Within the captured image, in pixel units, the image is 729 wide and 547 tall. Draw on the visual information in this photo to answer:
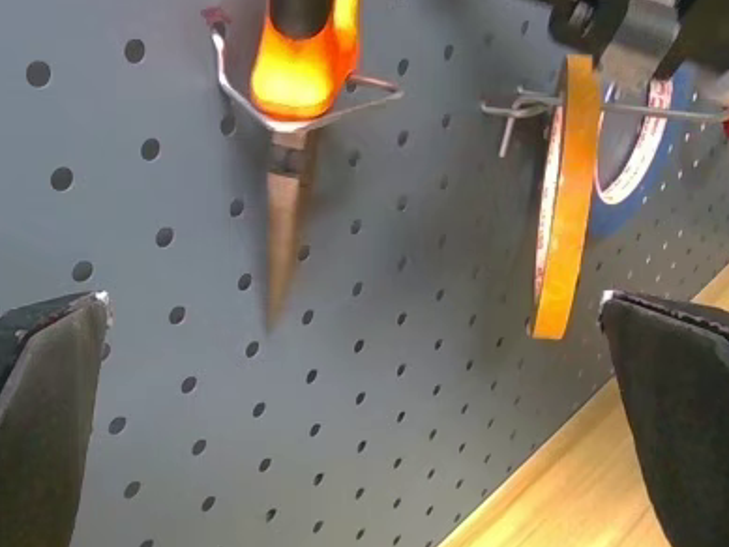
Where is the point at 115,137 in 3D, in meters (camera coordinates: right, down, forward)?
(-0.062, -0.034, 0.179)

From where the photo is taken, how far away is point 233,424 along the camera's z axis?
0.817 feet

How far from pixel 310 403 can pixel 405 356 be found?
5.4 centimetres

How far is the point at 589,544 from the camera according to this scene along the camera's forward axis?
37.6 cm

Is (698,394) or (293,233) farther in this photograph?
(293,233)

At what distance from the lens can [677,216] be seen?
1.628 ft

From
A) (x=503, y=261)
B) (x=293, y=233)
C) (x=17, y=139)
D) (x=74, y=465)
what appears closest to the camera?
(x=74, y=465)

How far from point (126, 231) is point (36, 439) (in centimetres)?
12.2

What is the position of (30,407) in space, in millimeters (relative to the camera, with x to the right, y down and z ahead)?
(-35, 14, 74)

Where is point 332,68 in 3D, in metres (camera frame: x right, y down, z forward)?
(-0.008, -0.051, 0.183)

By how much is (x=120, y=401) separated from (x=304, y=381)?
0.255 feet

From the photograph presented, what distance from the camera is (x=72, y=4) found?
15.9cm

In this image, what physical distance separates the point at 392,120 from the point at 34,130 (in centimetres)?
12.8

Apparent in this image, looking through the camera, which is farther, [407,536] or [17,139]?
[407,536]

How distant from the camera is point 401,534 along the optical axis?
35.7 centimetres

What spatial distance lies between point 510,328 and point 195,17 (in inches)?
9.65

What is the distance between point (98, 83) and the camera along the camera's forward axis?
0.558 feet

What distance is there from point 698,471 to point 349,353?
0.662ft

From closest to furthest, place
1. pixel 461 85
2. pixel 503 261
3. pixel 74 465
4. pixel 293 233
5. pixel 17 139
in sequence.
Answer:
pixel 74 465, pixel 17 139, pixel 293 233, pixel 461 85, pixel 503 261

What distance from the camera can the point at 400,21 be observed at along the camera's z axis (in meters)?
0.242

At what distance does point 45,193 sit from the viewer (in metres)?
0.169

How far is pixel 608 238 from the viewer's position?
1.390 ft

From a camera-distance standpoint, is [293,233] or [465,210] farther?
[465,210]
